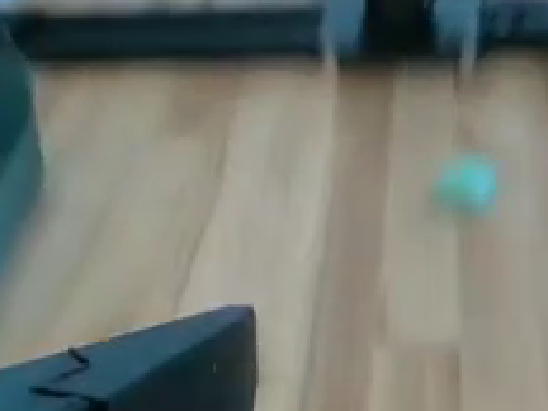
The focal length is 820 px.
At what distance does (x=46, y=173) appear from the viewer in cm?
58.9

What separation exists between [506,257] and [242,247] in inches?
6.18

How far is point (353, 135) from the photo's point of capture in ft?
1.897

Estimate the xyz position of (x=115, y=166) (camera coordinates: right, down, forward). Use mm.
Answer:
(-109, -28, 587)

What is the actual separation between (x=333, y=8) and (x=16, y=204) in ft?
0.948

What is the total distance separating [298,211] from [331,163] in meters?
0.052

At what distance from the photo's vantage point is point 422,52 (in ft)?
2.089

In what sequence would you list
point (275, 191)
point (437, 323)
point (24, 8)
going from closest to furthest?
point (437, 323)
point (275, 191)
point (24, 8)

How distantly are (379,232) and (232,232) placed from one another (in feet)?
0.299

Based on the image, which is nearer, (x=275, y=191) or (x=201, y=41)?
(x=275, y=191)

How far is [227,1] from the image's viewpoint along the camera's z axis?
0.725 metres

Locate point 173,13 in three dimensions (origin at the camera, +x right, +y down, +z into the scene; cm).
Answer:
(-8.6, -16.8, 72.8)

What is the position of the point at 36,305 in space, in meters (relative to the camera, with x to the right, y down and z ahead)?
(-0.136, 0.058, 0.487)

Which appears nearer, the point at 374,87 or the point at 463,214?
the point at 463,214

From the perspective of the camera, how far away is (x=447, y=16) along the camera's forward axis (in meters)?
0.637

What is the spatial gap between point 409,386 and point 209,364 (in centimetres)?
33.5

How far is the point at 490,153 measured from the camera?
542 mm

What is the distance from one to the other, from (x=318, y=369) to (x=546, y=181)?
20.1 cm

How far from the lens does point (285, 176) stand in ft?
1.809

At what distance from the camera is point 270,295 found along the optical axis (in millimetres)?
469

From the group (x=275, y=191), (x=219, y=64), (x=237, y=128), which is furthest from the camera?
(x=219, y=64)

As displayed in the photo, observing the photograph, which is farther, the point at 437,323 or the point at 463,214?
the point at 463,214

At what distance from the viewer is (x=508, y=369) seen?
1.331 feet
